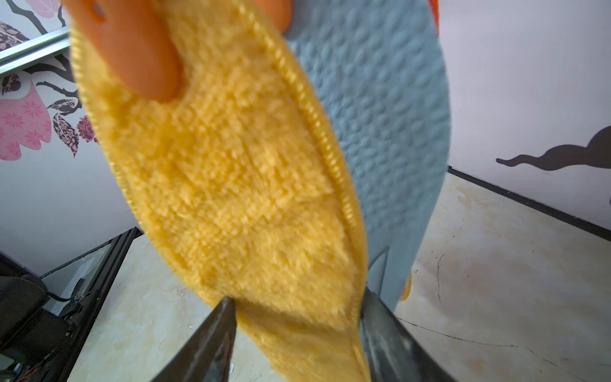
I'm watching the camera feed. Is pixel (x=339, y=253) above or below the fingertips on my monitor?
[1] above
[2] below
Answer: [1]
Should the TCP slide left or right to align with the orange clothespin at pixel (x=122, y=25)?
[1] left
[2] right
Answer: [1]
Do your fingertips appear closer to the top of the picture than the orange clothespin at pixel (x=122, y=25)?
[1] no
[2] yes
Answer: [1]
